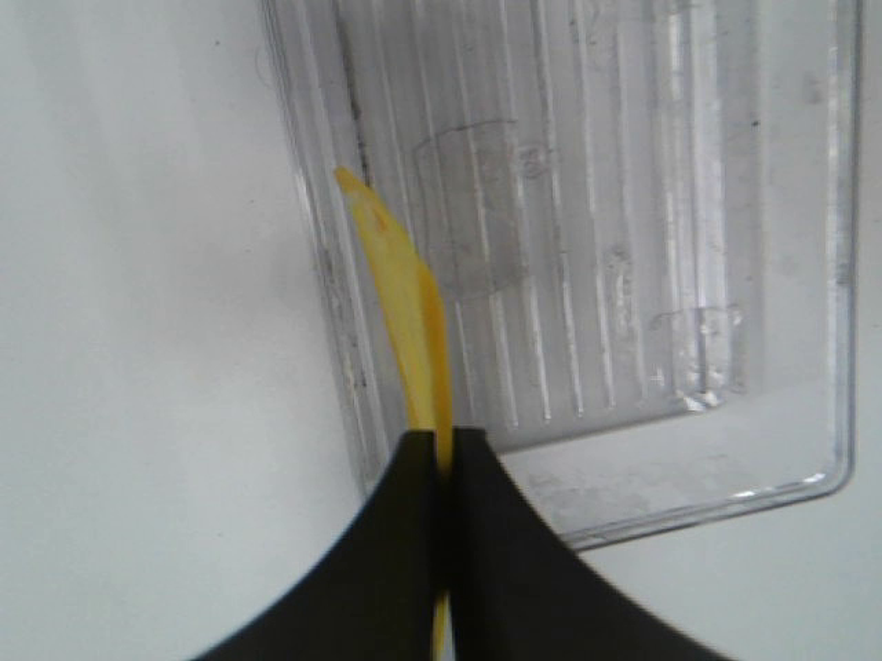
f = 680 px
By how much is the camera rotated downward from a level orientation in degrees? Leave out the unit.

72

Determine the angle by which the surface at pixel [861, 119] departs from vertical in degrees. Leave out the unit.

90

